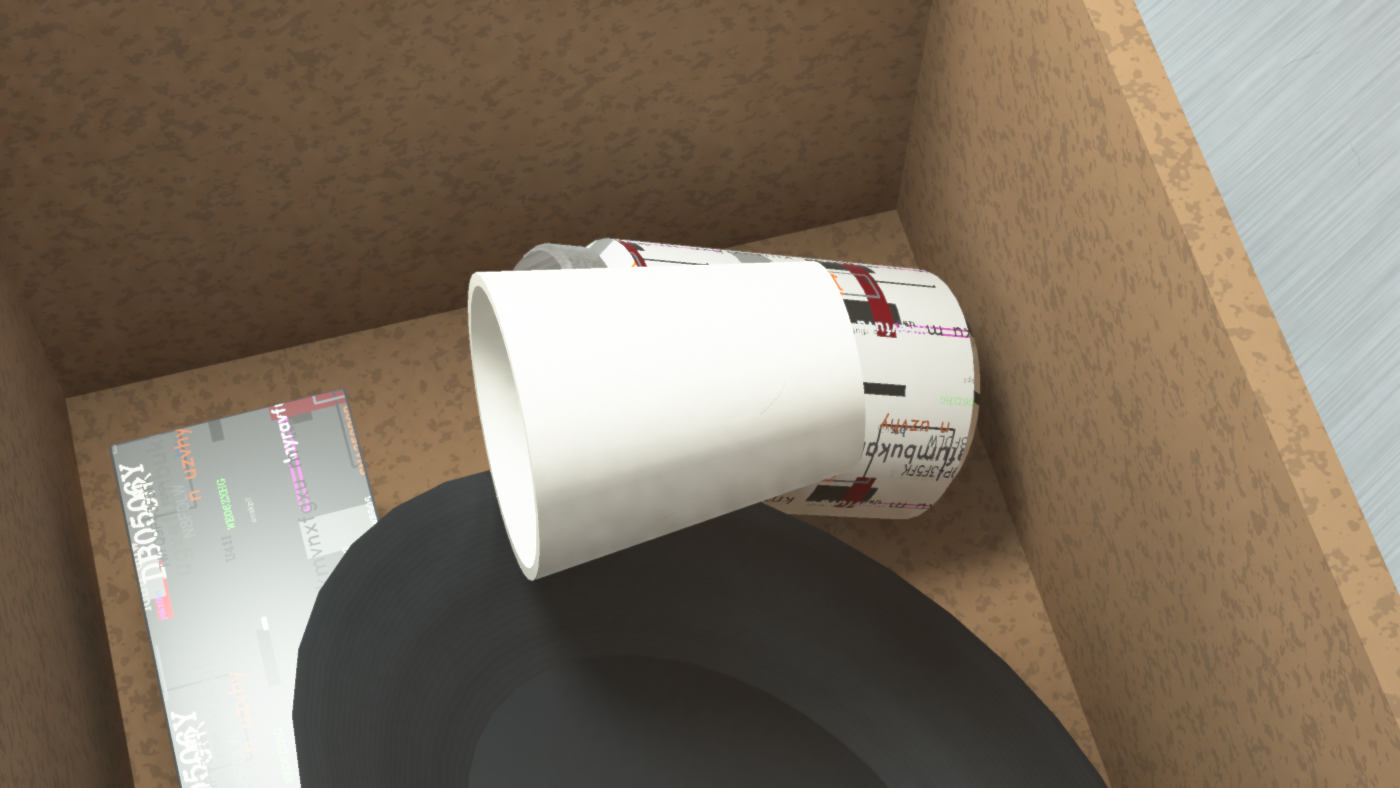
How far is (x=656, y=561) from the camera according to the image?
629mm

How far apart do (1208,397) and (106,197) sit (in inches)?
12.37

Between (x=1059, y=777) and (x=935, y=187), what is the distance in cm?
20.8

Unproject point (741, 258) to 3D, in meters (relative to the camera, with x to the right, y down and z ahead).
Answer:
(0.012, -0.039, 0.699)

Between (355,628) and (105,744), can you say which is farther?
(105,744)

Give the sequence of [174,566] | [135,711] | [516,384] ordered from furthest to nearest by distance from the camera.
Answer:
[135,711], [174,566], [516,384]

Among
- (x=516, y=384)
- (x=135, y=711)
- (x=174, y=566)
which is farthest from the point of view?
(x=135, y=711)

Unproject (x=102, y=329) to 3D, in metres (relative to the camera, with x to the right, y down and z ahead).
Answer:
(-0.182, -0.020, 0.745)

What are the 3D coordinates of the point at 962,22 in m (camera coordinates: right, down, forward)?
(0.074, -0.105, 0.688)

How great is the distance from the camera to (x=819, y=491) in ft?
2.30

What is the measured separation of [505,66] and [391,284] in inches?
4.32

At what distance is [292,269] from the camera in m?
0.74

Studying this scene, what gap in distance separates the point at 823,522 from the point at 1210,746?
0.565 ft

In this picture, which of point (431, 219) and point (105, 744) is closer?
point (105, 744)

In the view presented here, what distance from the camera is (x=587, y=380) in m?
0.54

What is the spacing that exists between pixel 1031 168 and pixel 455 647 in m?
0.21

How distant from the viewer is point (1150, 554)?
2.078 feet

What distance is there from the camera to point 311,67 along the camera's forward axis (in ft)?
2.17

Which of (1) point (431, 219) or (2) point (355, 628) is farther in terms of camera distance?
(1) point (431, 219)

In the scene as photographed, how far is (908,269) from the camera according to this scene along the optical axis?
28.79 inches

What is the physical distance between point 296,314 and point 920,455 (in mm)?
205

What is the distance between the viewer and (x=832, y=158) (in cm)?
77.4

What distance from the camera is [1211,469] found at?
574 mm
